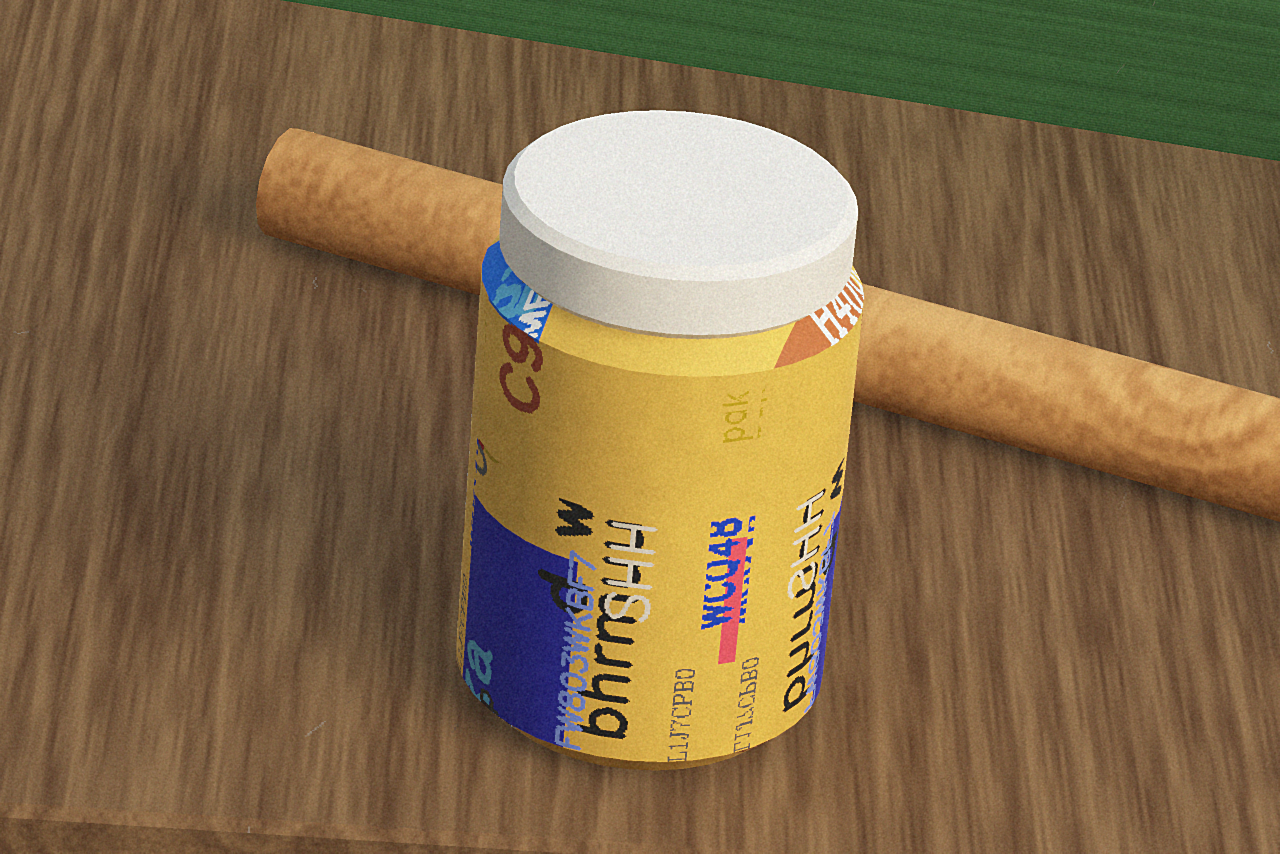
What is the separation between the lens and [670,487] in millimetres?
930

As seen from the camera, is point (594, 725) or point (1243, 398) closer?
point (594, 725)

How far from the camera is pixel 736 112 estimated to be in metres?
1.214

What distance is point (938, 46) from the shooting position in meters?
1.217

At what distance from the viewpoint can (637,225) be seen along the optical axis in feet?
3.033

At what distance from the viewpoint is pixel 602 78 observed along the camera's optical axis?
4.016 ft

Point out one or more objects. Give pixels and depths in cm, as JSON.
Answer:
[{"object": "jar", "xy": [659, 438], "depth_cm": 92.5}]

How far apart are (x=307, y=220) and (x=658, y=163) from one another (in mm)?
193

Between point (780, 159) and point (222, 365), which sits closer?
point (780, 159)

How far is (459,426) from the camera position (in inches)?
42.34

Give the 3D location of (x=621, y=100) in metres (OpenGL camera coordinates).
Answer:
(-0.004, 0.078, -1.215)

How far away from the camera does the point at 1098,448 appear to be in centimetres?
106.5

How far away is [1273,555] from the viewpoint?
1.055m

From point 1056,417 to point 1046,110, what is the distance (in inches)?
6.70

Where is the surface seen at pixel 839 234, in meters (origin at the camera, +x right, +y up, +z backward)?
(0.036, 0.035, -0.929)

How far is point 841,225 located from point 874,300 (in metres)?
0.153

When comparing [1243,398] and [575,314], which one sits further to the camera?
[1243,398]

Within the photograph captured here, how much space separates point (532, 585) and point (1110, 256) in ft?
0.848
